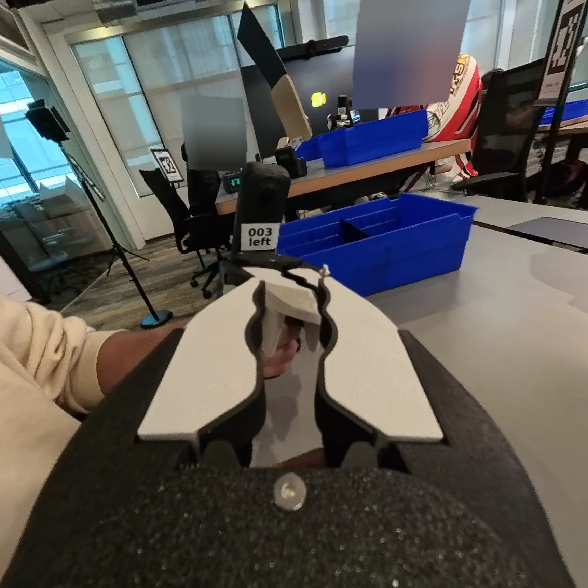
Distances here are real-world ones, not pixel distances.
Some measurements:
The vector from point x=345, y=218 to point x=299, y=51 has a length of 375.9 centimetres.
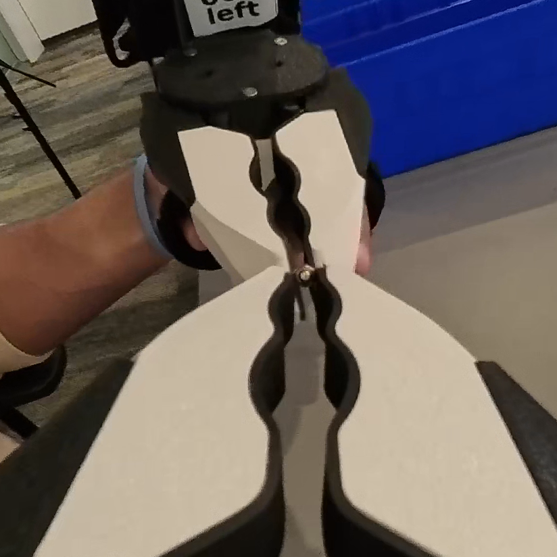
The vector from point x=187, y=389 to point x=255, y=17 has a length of 21.1 centimetres.
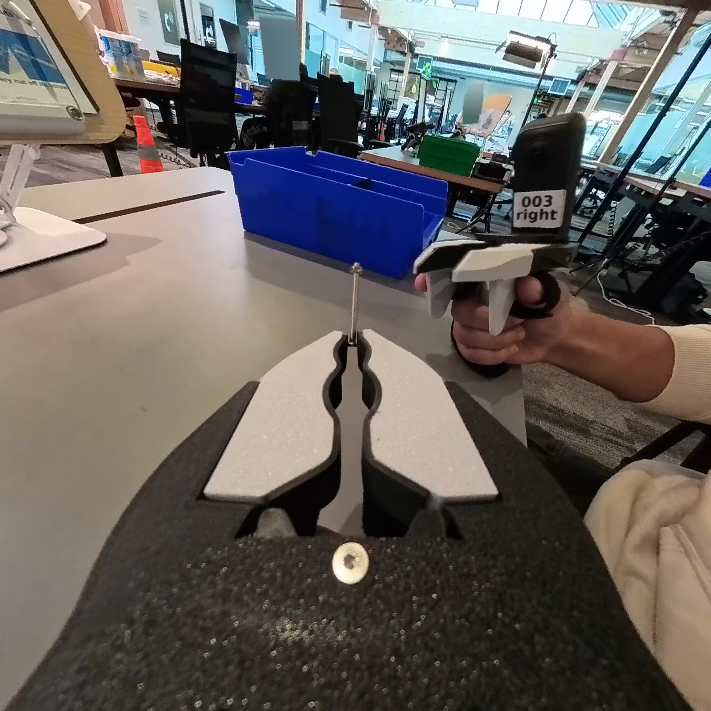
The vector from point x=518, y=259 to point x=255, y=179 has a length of 37.4 centimetres.
